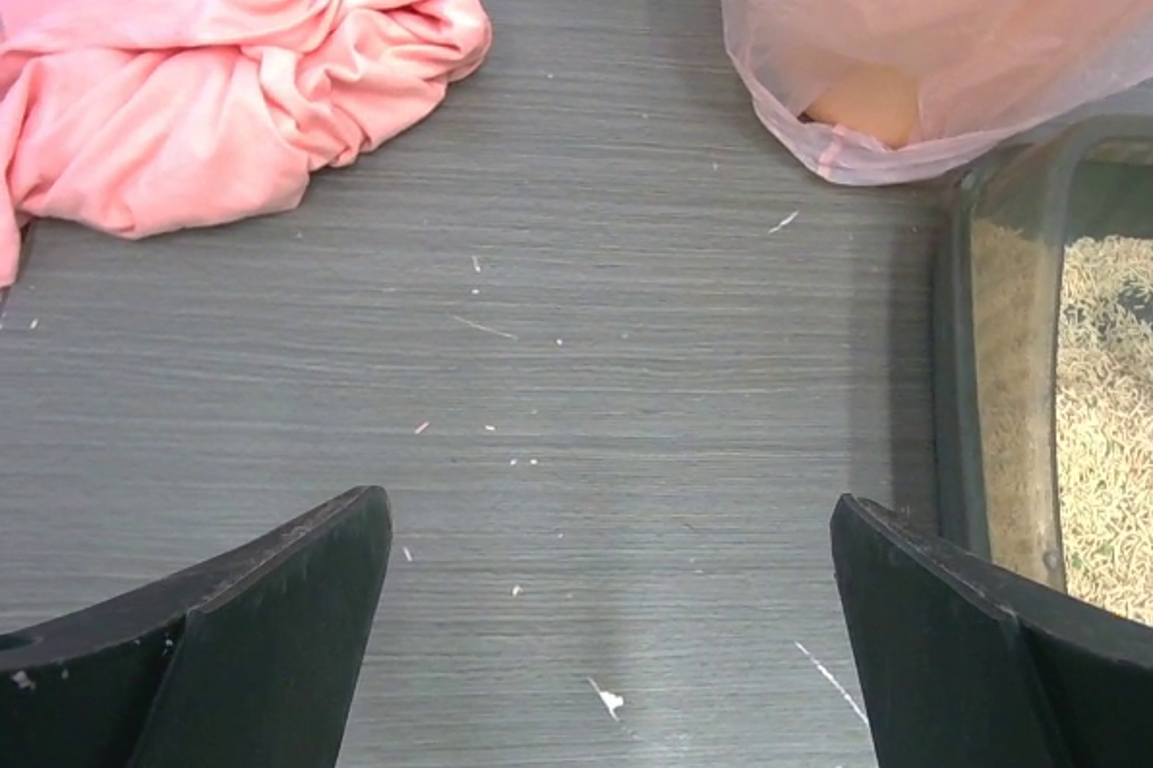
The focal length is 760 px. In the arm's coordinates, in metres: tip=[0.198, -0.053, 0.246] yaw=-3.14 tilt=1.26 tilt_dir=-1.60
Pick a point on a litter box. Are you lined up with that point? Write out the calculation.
Litter box: at (1128, 177)
Going straight down, the gripper lands at: (558, 630)
Error right in the image ≈ 0.309 m
Error up in the image ≈ 0.248 m
Image right, in the arm's axes = (cos(yaw), sin(yaw)) = (cos(-3.14), sin(-3.14)) = (-1.000, -0.002)
Image up, in the arm's axes = (-sin(yaw), cos(yaw)) = (0.002, -1.000)
Move = error right * image right + error up * image up = 0.309 * (-1.000, -0.002) + 0.248 * (0.002, -1.000) = (-0.309, -0.249) m
Goal = tip + move = (0.198, -0.053) + (-0.309, -0.249) = (-0.111, -0.302) m
Length of the move = sqrt((-0.309)^2 + (-0.249)^2) = 0.397 m
Lined up (within 0.02 m)? 0.397 >= 0.02, so no
